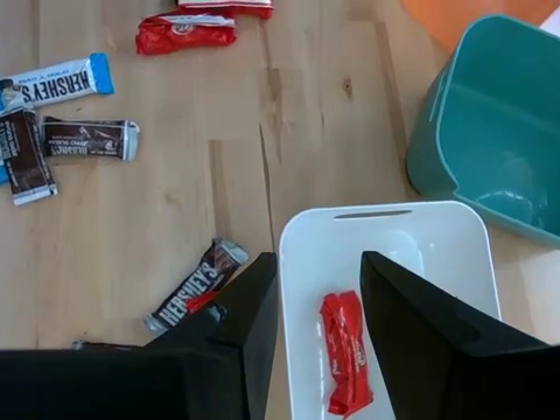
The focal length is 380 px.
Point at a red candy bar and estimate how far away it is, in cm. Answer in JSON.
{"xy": [350, 398], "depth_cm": 27.2}
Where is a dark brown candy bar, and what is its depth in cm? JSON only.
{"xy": [223, 258], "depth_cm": 28.9}
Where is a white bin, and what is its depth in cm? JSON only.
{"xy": [428, 235], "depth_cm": 30.3}
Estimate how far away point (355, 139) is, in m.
0.33
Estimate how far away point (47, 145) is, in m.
0.29
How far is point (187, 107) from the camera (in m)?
0.32
